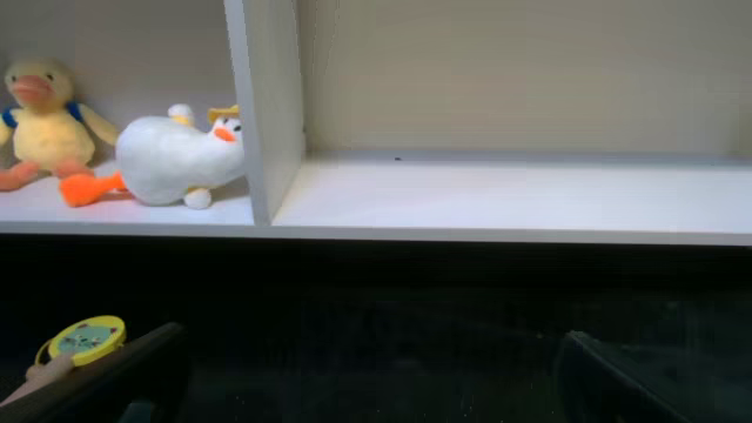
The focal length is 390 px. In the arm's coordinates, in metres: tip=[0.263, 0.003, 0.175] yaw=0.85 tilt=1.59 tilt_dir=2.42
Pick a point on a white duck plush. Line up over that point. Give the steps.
White duck plush: pixel (179, 162)
Spot straight below the gripper: below the picture
Gap right in the picture ≈ -0.158 m
Gap up in the picture ≈ 0.209 m
Picture right, in the arm's axes = (cos(yaw), sin(yaw)) = (cos(0.85), sin(0.85)) = (0.660, 0.751)
Picture up, in the arm's axes = (-sin(yaw), cos(yaw)) = (-0.751, 0.660)
Move = gap right × picture right + gap up × picture up = -0.158 × (0.660, 0.751) + 0.209 × (-0.751, 0.660) = (-0.261, 0.019) m
Target = tip + move = (0.263, 0.003) + (-0.261, 0.019) = (0.002, 0.022) m
Length of the move = √((-0.261)² + 0.019²) = 0.262 m
Lined up before the move (within 0.02 m)? 0.262 ≥ 0.02, so no
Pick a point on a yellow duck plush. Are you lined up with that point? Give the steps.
Yellow duck plush: pixel (53, 142)
Spot straight below the gripper: below the picture
Gap right in the picture ≈ -0.309 m
Gap up in the picture ≈ 0.272 m
Picture right, in the arm's axes = (cos(yaw), sin(yaw)) = (cos(0.85), sin(0.85)) = (0.660, 0.751)
Picture up, in the arm's axes = (-sin(yaw), cos(yaw)) = (-0.751, 0.660)
Move = gap right × picture right + gap up × picture up = -0.309 × (0.660, 0.751) + 0.272 × (-0.751, 0.660) = (-0.408, -0.053) m
Target = tip + move = (0.263, 0.003) + (-0.408, -0.053) = (-0.145, -0.050) m
Length of the move = √((-0.408)² + (-0.053)²) = 0.411 m
Lined up (within 0.02 m)? 0.411 ≥ 0.02, so no
